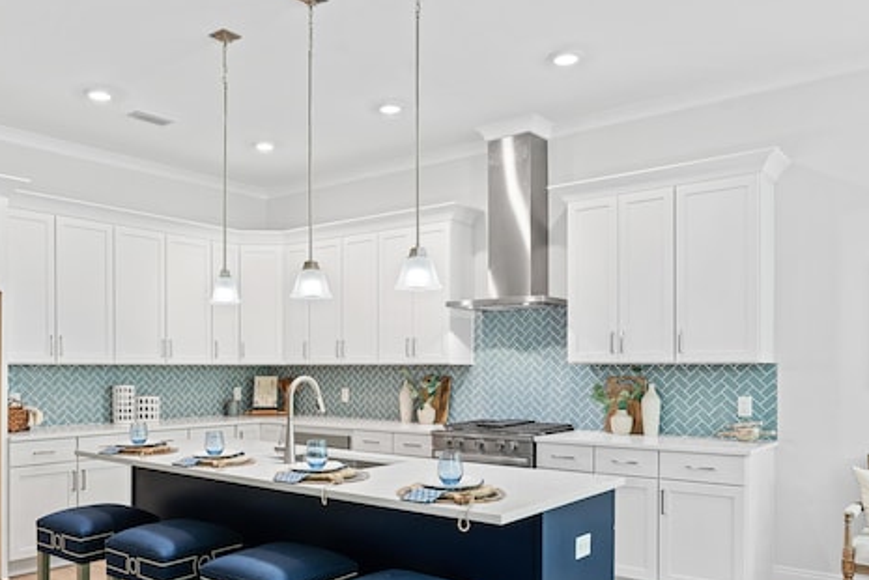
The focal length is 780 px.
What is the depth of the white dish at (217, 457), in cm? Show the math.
Edge pixels: (193, 458), (247, 458)
Actual size ≈ 24.5 cm
Apparent size = 247 - 193 = 54 px
Depth = focal length * actual size / apparent size = 780 * 24.5 / 54 = 353.9 cm
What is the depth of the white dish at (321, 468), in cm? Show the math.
Edge pixels: (291, 468), (344, 465)
Actual size ≈ 21.3 cm
Apparent size = sqrt((344 - 291)^2 + (468 - 465)^2) = 53 px
Depth = focal length * actual size / apparent size = 780 * 21.3 / 53 = 313.5 cm
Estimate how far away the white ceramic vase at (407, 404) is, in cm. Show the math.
Edge pixels: (407, 381), (404, 423)
Actual size ≈ 33.5 cm
Apparent size = sqrt((407 - 404)^2 + (423 - 381)^2) = 42 px
Depth = focal length * actual size / apparent size = 780 * 33.5 / 42 = 622.1 cm
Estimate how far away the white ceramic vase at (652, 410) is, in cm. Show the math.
Edge pixels: (651, 382), (651, 437)
Actual size ≈ 34.8 cm
Apparent size = 437 - 382 = 55 px
Depth = focal length * actual size / apparent size = 780 * 34.8 / 55 = 493.5 cm
